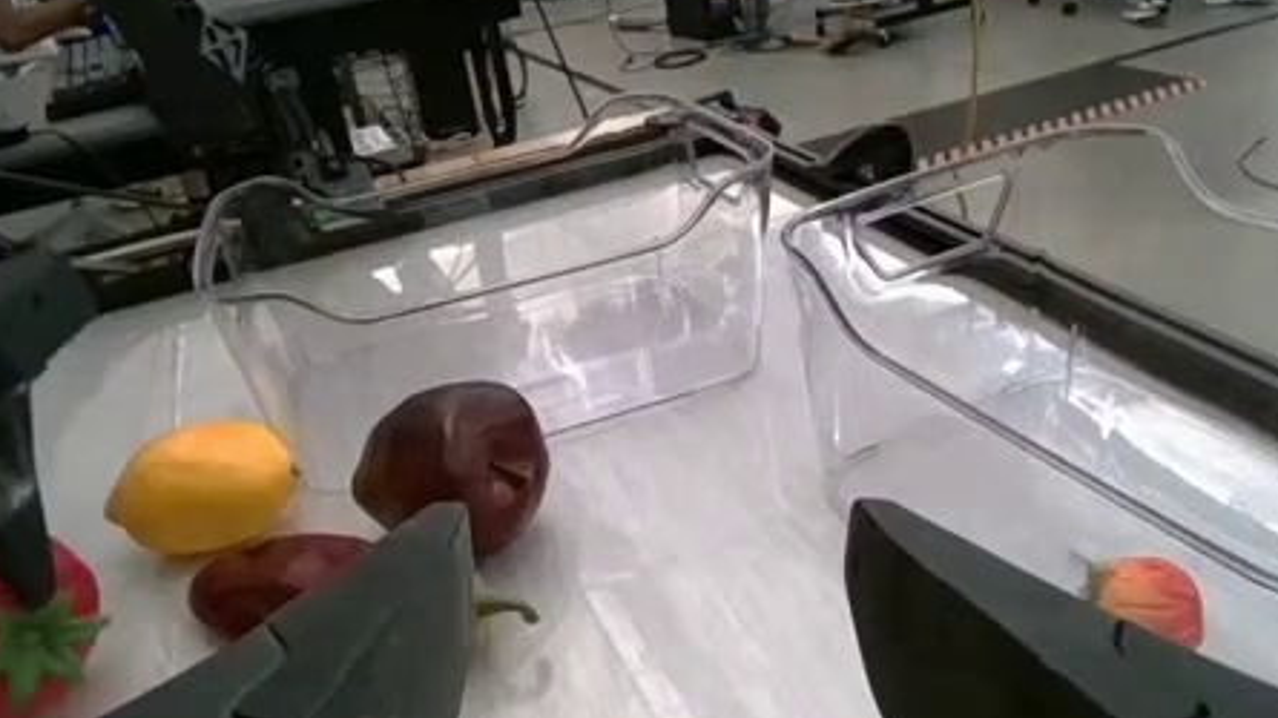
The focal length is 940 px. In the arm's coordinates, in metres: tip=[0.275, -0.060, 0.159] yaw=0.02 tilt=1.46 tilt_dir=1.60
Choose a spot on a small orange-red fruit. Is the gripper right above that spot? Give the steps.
Small orange-red fruit: at (1141, 595)
Going straight down, the gripper lands: below the image
Offset right in the image ≈ 0.147 m
Offset up in the image ≈ 0.137 m
Image right, in the arm's axes = (cos(yaw), sin(yaw)) = (cos(0.02), sin(0.02)) = (1.000, 0.020)
Image up, in the arm's axes = (-sin(yaw), cos(yaw)) = (-0.020, 1.000)
Move = offset right × image right + offset up × image up = 0.147 × (1.000, 0.020) + 0.137 × (-0.020, 1.000) = (0.144, 0.140) m
Target = tip + move = (0.275, -0.060) + (0.144, 0.140) = (0.419, 0.080) m
Length of the move = √(0.144² + 0.140²) = 0.201 m
Lined up (within 0.02 m)? 0.201 ≥ 0.02, so no
